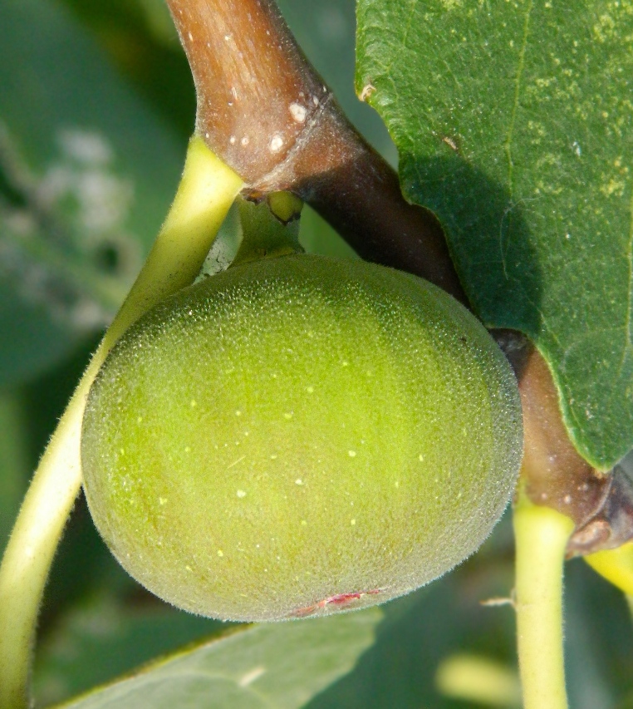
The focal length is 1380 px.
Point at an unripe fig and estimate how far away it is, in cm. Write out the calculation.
Pixel: (301, 438)
Edges: (85, 478), (517, 401)
Apparent size = √((517 - 85)² + (478 - 401)²) = 439 px
True size ≈ 4.2 cm
Depth = focal length · true size / apparent size = 1380 · 4.2 / 439 = 13.2 cm
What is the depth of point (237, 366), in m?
0.130
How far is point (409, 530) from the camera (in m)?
0.133
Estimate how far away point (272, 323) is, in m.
0.132
